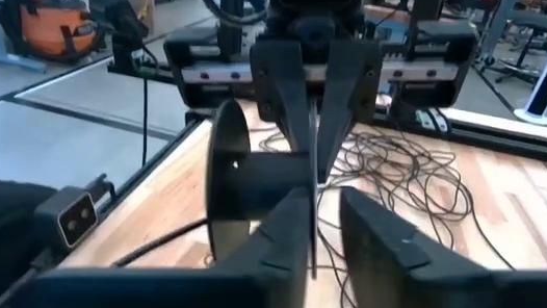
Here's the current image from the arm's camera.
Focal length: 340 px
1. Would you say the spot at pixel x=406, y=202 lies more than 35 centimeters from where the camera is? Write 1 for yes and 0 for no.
1
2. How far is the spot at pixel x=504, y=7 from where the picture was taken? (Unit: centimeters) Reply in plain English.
The spot at pixel x=504, y=7 sits 367.8 centimeters from the camera.
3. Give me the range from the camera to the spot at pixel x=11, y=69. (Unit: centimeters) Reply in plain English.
The distance from the camera to the spot at pixel x=11, y=69 is 260.8 centimeters.
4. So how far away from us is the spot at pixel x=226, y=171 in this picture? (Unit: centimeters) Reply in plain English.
The spot at pixel x=226, y=171 is at a depth of 13.6 centimeters.
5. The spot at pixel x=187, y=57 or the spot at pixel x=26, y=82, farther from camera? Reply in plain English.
Between the spot at pixel x=187, y=57 and the spot at pixel x=26, y=82, the more distant from the lens is the spot at pixel x=26, y=82.
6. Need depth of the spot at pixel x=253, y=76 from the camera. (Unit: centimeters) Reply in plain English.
The z-distance from the camera to the spot at pixel x=253, y=76 is 19.7 centimeters.
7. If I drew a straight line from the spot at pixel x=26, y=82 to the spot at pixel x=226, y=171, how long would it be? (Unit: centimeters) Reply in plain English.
The distance separating the spot at pixel x=26, y=82 and the spot at pixel x=226, y=171 is roughly 292.7 centimeters.
